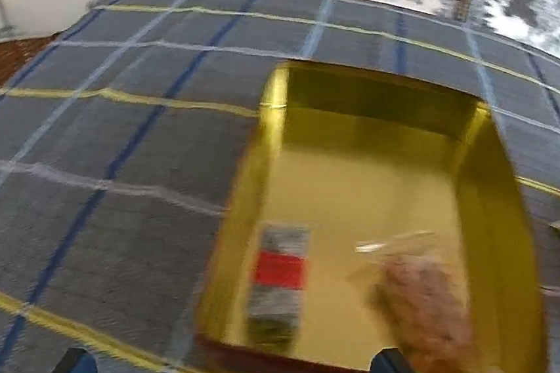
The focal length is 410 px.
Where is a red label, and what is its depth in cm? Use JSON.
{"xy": [276, 271], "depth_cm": 19.6}
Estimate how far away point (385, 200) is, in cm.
26.7
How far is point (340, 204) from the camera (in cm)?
26.6
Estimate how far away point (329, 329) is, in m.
0.216
